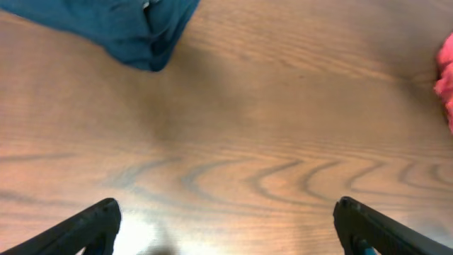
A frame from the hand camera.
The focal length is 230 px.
how far is the navy cloth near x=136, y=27 in front of gripper along the direction its pointing
Use millimeters.

250 mm in the pointing direction.

sideways move needed to align with the navy cloth in millimeters?

118 mm to the left to line up with the navy cloth.

